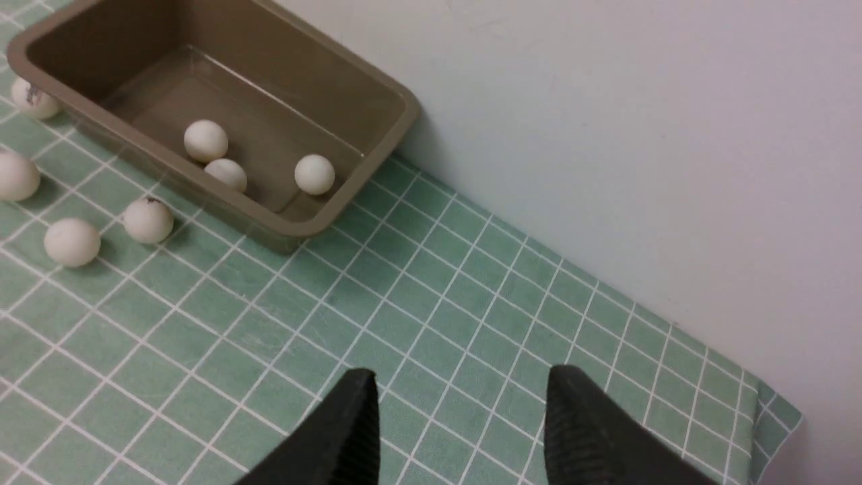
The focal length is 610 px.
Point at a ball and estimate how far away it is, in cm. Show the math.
Pixel: (205, 139)
Opposite edges: (206, 120), (206, 162)
Size in pixels = 162 − 120 = 42 px
Real size ≈ 4.1 cm
Distance from the camera = focal length × real size ÷ size in pixels = 610 × 4.1 ÷ 42 = 59.5 cm
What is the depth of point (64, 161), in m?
0.572
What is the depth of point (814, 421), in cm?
71.9
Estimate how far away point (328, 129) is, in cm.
68.4
